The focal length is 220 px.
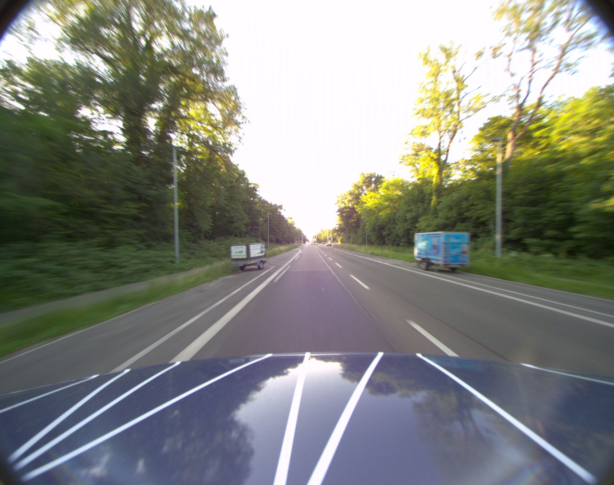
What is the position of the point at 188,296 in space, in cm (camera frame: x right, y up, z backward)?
(-404, -175, -731)

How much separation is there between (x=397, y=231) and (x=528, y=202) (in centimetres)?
1794

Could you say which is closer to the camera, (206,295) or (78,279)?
(206,295)

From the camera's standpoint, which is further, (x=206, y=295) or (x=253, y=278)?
(x=253, y=278)

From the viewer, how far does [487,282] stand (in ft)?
29.8

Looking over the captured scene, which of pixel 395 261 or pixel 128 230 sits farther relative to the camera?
pixel 395 261

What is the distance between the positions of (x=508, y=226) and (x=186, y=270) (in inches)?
962

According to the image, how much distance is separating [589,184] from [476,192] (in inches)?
244

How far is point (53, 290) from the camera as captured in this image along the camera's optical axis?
6.98 meters

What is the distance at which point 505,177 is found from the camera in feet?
58.4

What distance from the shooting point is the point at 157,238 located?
17335 mm

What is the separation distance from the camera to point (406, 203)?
96.7 feet

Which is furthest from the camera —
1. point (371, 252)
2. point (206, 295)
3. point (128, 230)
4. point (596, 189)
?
point (371, 252)

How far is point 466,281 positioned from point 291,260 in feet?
44.1

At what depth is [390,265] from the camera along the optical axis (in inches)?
605

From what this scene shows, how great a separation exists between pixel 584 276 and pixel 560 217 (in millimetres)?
5271

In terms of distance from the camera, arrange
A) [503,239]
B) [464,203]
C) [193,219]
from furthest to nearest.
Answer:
[193,219], [464,203], [503,239]

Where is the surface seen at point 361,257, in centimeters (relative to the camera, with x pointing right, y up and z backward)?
(577, -133, -2324)

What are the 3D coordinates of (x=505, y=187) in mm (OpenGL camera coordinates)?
(14726, 4258, -16065)

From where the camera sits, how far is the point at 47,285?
279 inches

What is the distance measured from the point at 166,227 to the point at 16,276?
44.0 feet

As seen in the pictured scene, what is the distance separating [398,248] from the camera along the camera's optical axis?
30335 mm

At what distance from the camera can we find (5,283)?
5965 millimetres
